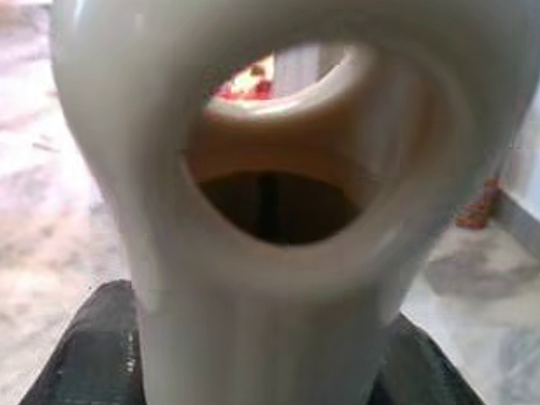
- Estimate depth: point (153, 377). Roughly is fine. Tell me briefly.
- Looks like 6 centimetres.
- So is point (279, 42) further from the camera than 10 centimetres, would you say? (Y/N)
- N
- How far into the scene is point (44, 383), counting from the camera? Roughly is fine. Tell me briefly.
- About 7 centimetres.
